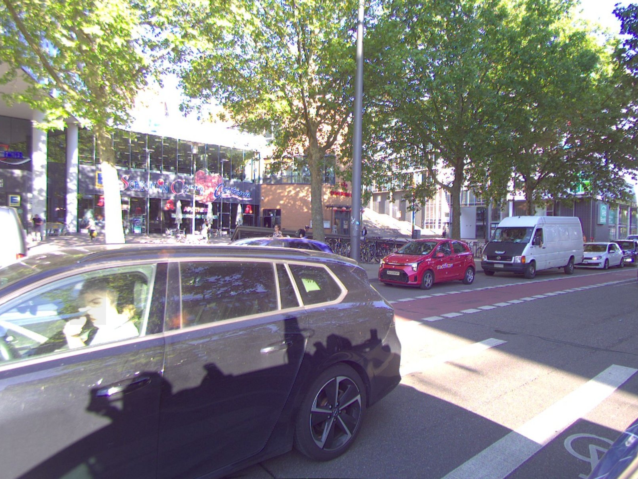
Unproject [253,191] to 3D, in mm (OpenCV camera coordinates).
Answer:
(-7697, -5447, 46015)

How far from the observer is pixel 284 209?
45315 mm

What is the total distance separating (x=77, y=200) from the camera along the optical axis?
115 ft

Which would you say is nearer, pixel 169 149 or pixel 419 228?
pixel 169 149

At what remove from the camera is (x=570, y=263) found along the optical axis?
1784cm

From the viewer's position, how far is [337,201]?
45565mm

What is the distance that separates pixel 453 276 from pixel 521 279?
351 cm

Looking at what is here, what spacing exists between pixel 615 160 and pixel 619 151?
2.56 metres

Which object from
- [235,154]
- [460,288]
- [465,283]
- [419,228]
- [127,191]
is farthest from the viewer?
[419,228]

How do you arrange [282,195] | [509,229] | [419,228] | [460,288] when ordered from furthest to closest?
[419,228] > [282,195] > [509,229] > [460,288]

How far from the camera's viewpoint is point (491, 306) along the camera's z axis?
28.4ft

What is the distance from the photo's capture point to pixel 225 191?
43878mm

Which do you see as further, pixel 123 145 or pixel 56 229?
pixel 123 145

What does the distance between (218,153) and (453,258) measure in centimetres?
3566

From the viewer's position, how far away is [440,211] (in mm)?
71804

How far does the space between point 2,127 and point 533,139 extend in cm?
4670

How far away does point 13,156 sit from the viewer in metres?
29.2

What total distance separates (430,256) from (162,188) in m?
34.2

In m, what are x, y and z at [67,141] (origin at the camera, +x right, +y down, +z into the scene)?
(-21.56, -8.09, 33.80)

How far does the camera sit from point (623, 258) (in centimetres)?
2233

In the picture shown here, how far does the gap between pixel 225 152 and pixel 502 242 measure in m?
39.4

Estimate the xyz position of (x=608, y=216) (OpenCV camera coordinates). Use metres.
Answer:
(39.42, -3.00, 53.96)

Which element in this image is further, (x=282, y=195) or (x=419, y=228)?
(x=419, y=228)
